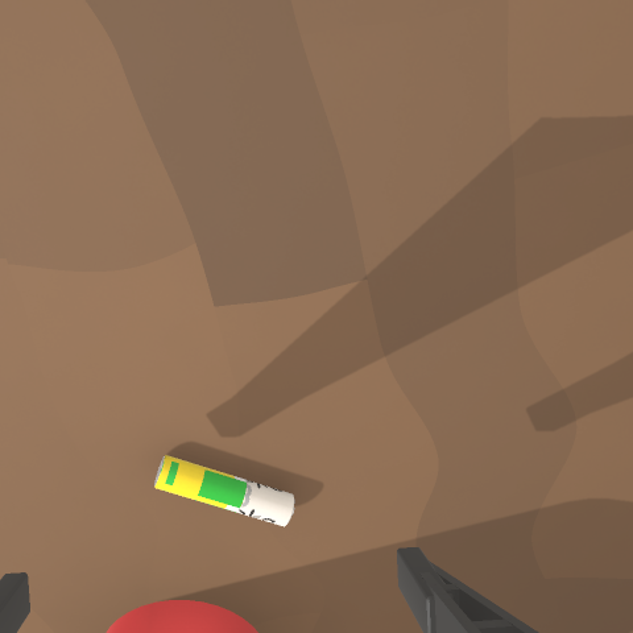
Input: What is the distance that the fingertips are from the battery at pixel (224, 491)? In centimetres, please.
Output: approximately 3.5 cm
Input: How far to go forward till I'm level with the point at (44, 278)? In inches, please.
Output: approximately 0.8 in
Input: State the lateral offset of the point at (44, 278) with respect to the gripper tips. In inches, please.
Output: left by 1.9 in
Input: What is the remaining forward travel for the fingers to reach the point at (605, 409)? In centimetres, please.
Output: approximately 3.0 cm
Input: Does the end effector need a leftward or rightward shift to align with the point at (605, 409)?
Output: right
